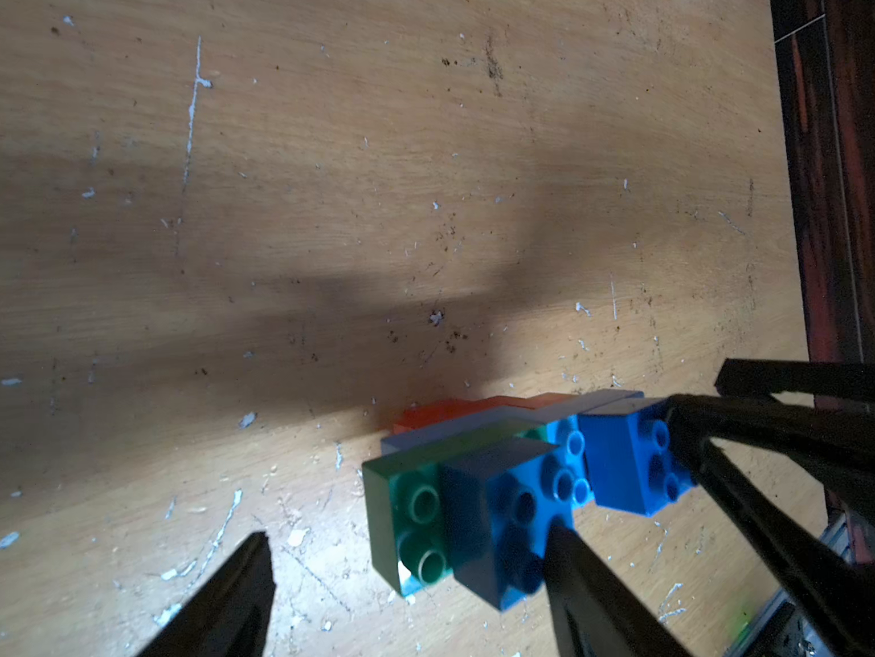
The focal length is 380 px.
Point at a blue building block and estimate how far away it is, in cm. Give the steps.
Pixel: (637, 475)
Edge pixels: (588, 473), (668, 446)
Span in the image = √((668 - 588)² + (473 - 446)²) = 84 px
Actual span ≈ 2.9 cm
Distance = focal length · actual span / span in the image = 380 · 2.9 / 84 = 13.1 cm
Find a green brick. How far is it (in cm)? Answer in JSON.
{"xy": [409, 559], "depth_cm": 9.5}
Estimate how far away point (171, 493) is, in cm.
14.3
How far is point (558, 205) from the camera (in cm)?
25.8
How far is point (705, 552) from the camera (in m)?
0.336
